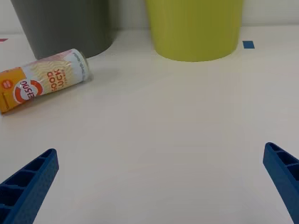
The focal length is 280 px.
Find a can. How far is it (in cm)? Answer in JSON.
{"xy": [41, 80], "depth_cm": 37.7}
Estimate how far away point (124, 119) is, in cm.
34.3
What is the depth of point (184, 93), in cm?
38.6
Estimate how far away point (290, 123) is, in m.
0.314
